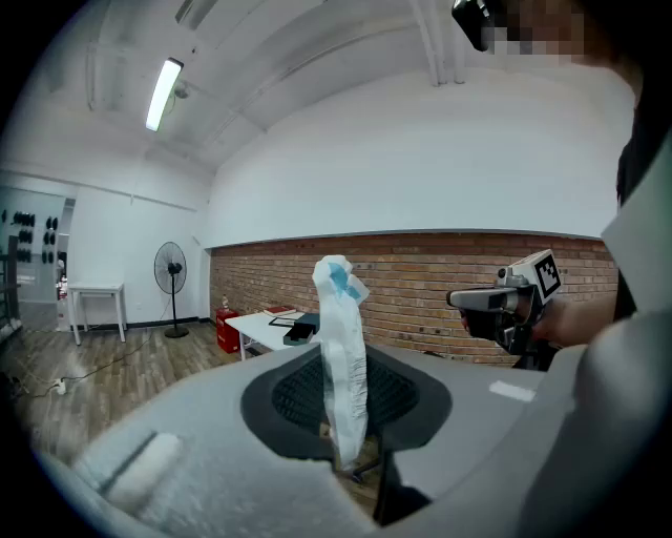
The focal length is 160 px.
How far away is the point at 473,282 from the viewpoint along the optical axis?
829mm

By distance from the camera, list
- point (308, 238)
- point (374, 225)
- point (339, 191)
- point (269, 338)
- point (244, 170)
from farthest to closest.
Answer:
point (244, 170) > point (308, 238) > point (339, 191) > point (374, 225) > point (269, 338)

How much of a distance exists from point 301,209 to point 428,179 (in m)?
1.009

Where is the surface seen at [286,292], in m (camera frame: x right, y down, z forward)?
(-0.522, 0.270, 1.548)

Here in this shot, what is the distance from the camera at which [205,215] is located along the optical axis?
2573 mm

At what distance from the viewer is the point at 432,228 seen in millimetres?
849

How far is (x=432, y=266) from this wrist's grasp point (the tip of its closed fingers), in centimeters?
105.2

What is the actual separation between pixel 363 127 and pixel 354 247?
1.039 m

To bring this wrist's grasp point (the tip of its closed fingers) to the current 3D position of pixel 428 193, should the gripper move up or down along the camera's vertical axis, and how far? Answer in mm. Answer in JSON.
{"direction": "up", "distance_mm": 502}

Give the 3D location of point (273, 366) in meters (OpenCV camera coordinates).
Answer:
(-0.032, 0.051, 0.069)

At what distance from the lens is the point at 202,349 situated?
5.374 ft

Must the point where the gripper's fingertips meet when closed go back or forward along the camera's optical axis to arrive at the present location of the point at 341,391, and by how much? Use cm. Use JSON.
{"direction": "back", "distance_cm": 2.4}

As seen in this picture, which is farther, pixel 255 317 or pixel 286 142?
pixel 286 142

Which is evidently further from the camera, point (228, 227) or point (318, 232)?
point (228, 227)

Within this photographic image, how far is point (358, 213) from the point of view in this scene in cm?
107.4

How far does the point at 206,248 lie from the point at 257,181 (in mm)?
1782

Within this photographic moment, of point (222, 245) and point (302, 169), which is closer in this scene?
point (302, 169)

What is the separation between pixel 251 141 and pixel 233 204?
1146mm

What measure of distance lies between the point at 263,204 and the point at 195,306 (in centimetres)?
257.4

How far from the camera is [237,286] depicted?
6.662 ft

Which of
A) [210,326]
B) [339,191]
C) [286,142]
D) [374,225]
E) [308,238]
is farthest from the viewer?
[210,326]

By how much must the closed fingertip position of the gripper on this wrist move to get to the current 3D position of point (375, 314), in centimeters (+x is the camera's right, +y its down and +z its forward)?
(26.9, 30.6, 101.1)

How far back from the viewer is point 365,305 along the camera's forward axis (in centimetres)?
116.0

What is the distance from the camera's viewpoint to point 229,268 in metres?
2.187

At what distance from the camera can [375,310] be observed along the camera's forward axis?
44.22 inches

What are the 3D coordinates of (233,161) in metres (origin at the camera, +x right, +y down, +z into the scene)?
(-1.866, -1.880, 2.235)

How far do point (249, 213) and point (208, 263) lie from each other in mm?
1845
